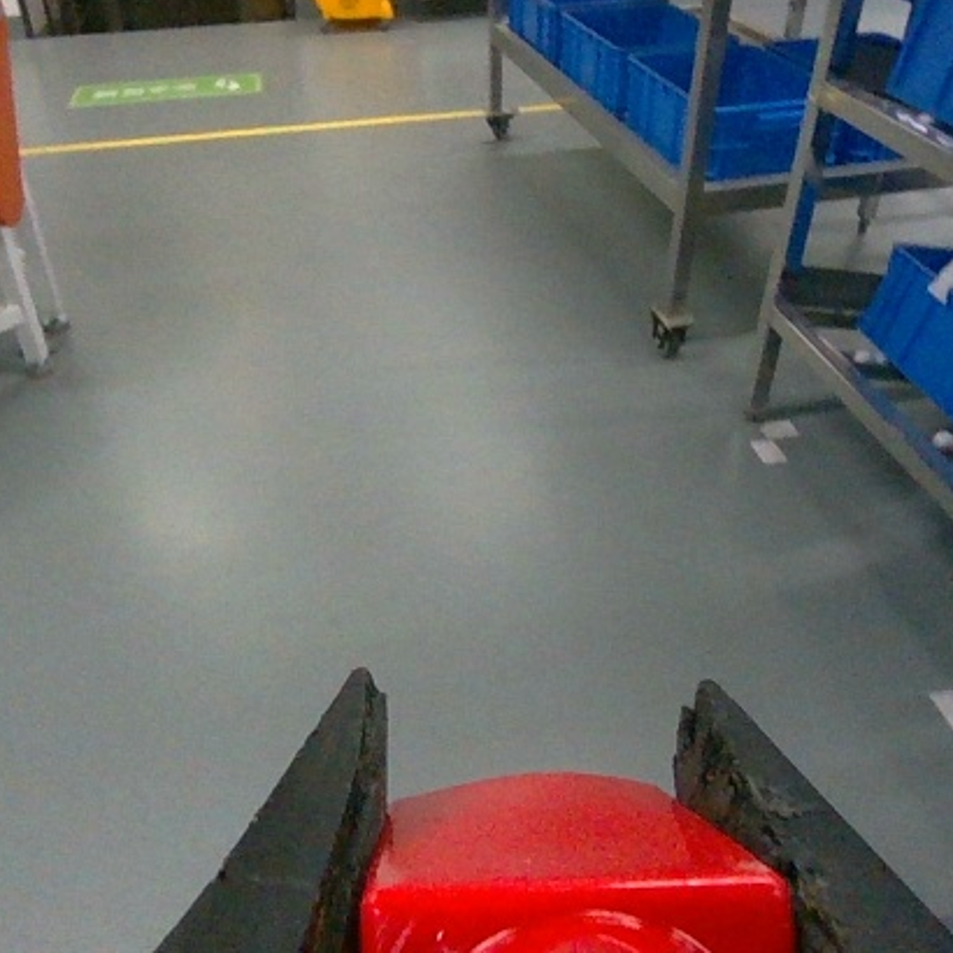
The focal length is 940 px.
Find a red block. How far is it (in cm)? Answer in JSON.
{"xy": [526, 861], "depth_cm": 7.2}
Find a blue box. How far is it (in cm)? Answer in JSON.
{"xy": [593, 56], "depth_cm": 231.6}
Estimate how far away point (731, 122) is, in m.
1.821
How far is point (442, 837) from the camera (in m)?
0.078
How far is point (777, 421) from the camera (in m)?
1.869
